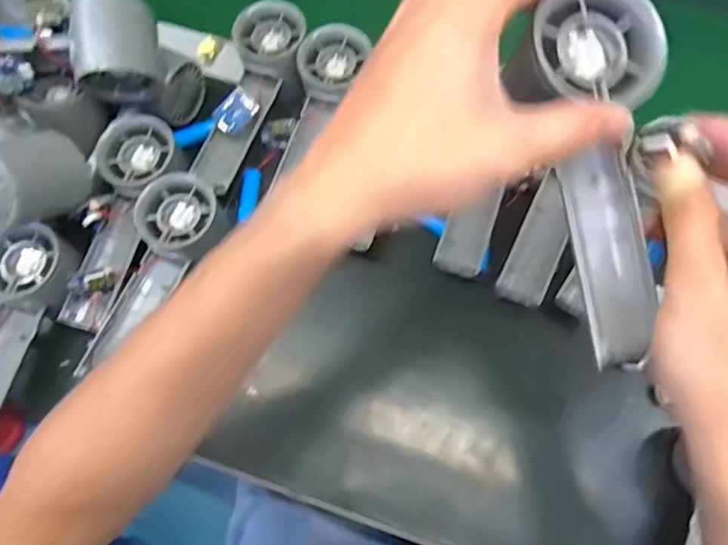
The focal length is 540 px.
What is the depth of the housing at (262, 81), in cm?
43.3
